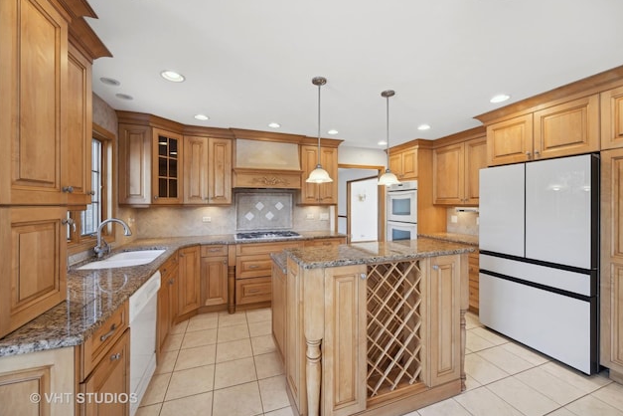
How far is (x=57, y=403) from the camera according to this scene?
37.4 inches

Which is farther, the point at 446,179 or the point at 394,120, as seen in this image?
the point at 446,179

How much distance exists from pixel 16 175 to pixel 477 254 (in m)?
3.84

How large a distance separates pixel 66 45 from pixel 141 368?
6.36ft

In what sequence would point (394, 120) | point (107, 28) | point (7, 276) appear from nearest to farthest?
1. point (7, 276)
2. point (107, 28)
3. point (394, 120)

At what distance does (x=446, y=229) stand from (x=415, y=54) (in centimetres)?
315

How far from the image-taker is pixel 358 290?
1555 millimetres

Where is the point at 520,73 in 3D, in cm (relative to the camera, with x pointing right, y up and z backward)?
(164, 106, -195)

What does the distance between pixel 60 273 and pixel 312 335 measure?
1.34m

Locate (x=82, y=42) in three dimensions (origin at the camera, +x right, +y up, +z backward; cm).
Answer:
(-136, 99, -151)

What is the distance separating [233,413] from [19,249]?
1541 mm

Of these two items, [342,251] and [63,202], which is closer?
[63,202]

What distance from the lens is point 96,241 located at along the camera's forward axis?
2393 millimetres

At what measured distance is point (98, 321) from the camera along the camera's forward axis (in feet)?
3.60

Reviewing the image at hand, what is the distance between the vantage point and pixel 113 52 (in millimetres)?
1745

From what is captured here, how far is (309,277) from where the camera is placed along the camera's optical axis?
146cm

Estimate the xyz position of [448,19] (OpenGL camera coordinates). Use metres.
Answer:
(0.77, 1.05, -1.39)

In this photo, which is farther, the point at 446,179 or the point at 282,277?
the point at 446,179

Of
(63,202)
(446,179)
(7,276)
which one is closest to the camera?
(7,276)

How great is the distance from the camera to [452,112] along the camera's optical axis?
281cm

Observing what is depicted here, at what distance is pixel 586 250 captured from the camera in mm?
1993

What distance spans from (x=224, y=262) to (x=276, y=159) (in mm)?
1591

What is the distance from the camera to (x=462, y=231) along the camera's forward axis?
386 cm
